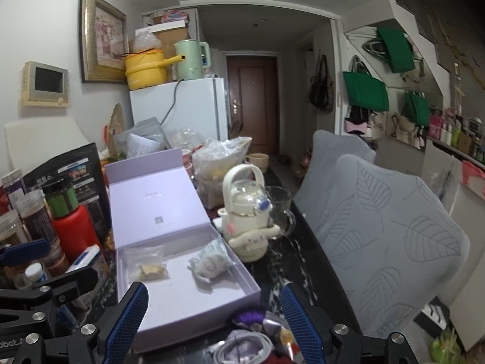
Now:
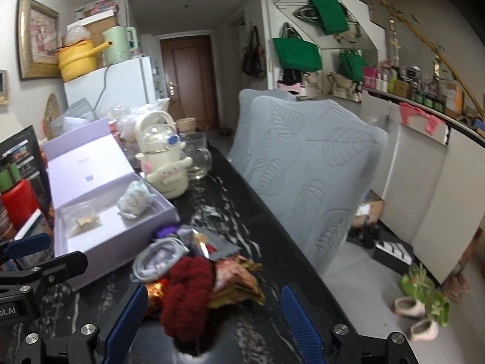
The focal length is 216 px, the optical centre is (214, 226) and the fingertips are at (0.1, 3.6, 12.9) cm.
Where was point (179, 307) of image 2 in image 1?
out of view
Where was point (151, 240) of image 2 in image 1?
[231, 321]
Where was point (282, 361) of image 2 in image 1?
out of view
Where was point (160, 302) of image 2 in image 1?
out of view
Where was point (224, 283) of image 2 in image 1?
out of view
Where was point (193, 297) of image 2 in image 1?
out of view
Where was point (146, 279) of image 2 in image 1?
out of view
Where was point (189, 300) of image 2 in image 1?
out of view
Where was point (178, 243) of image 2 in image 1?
[265, 340]
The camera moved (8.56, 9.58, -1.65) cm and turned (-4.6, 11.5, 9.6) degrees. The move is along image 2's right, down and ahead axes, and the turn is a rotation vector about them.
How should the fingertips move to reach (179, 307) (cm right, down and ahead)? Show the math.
Same point in image 1: out of view, so can't triangulate
Depth ≈ 20.0 cm
Right of the camera ≈ -3.5 cm
Down from the camera ≈ 8.0 cm
From the fingertips = (right, down, depth) − fingertips = (-3.5, 8.0, 20.0) − (0.1, 3.6, 12.9) = (-3.6, 4.4, 7.1) cm
Between the fingers? no
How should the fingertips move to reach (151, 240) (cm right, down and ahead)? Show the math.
Same point in image 1: (231, 321)
Lens distortion: too large to triangulate
Depth ≈ 35.0 cm
Right of the camera ≈ -10.7 cm
Down from the camera ≈ 2.4 cm
From the fingertips = (right, down, depth) − fingertips = (-10.7, 2.4, 35.0) − (0.1, 3.6, 12.9) = (-10.8, -1.2, 22.1) cm
Between the fingers? no
